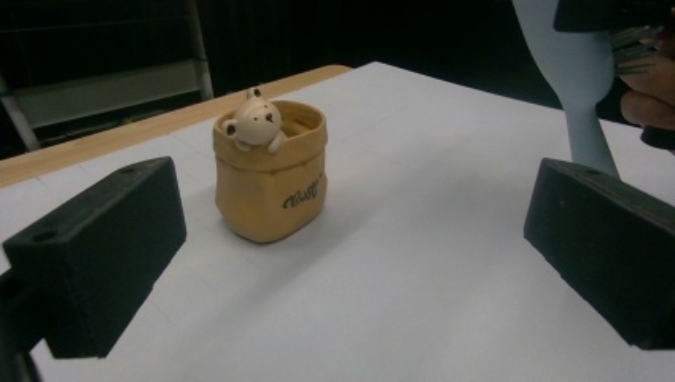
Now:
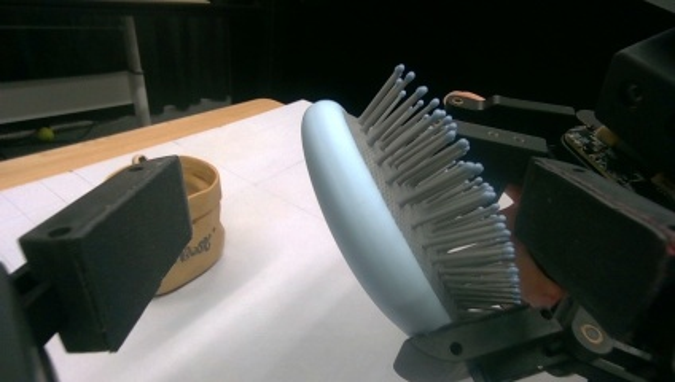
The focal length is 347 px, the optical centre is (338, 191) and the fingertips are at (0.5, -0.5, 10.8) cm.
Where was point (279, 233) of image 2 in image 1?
[379, 186]
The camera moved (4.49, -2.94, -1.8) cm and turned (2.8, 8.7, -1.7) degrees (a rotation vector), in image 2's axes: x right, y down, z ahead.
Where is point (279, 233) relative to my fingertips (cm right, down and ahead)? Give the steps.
Same point in image 1: (379, 186)
Lens distortion: small
Corrected for the turn = (379, 186) rotated by (-2.8, -8.7, 1.7) degrees = (326, 203)
Disparity in x = 326 - 279 = 47 px
Pixels from centre = 326 - 338 = -12 px
Depth = (focal length · move right - pixels from centre · move ahead) / disparity = (347 · 4.49 - (-12) · (-1.8)) / 47 = (1558.03 - 21.6) / 47 = 1536.43 / 47 = 32.7 cm
Right of the camera = (x - centre x) · depth / focal length = (279 - 338) · 32.7 / 347 = -5.6 cm
Down from the camera = (y - centre y) · depth / focal length = (233 - 191) · 32.7 / 347 = 4.0 cm
From the fingertips = (right, down, depth) - fingertips = (-5.6, 4.0, 32.7) - (0.5, -0.5, 10.8) = (-6.1, 4.5, 21.9) cm
Would closing now pinch that exact spot? no
